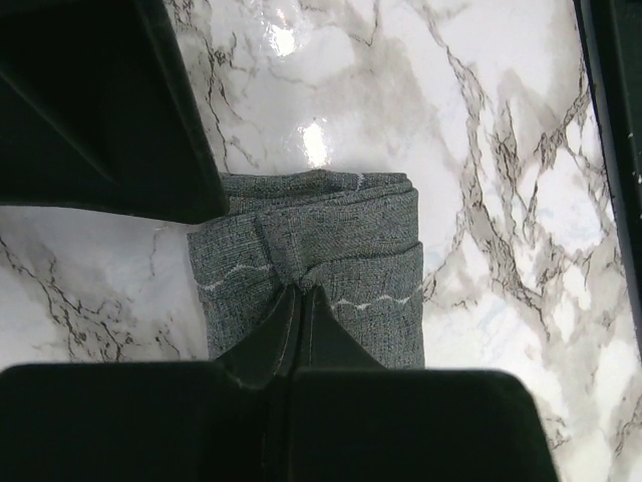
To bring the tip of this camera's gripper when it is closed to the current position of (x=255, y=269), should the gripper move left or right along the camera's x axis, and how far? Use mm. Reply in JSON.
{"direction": "left", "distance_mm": 19}

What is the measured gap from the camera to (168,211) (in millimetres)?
108

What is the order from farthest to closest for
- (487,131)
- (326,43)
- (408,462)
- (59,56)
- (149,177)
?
1. (487,131)
2. (326,43)
3. (149,177)
4. (59,56)
5. (408,462)

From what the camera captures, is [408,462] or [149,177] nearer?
[408,462]

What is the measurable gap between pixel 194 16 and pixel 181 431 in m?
0.169

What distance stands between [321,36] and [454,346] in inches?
6.22

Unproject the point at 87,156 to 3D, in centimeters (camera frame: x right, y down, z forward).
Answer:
(-4.8, -1.8, 8.0)

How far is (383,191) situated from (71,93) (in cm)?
11.2

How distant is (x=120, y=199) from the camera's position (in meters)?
0.096

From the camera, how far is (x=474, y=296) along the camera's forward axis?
0.646 feet

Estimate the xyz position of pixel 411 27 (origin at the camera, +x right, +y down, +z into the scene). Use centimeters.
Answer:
(4.1, -10.1, 18.1)

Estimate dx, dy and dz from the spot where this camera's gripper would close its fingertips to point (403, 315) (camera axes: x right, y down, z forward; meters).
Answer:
(0.041, 0.011, 0.021)

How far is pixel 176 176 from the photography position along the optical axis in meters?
0.098

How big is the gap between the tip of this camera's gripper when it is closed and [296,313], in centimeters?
3.8

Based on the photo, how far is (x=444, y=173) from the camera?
0.620 ft

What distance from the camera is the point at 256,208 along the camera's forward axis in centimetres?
14.9

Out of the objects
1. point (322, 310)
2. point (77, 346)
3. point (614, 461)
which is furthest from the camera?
point (614, 461)

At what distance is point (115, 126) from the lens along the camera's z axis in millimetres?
78

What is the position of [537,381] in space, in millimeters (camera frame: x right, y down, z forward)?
(115, 73, 211)

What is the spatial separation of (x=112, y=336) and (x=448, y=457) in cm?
15.6

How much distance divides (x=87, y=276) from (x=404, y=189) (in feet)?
0.422

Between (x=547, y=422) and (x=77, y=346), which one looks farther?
(x=547, y=422)

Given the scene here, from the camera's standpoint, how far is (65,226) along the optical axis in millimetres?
147

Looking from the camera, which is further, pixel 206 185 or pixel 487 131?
pixel 487 131

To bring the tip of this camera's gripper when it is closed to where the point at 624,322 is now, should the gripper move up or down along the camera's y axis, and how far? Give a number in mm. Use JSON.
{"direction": "down", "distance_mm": 26}

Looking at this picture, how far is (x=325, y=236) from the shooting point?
0.148 m
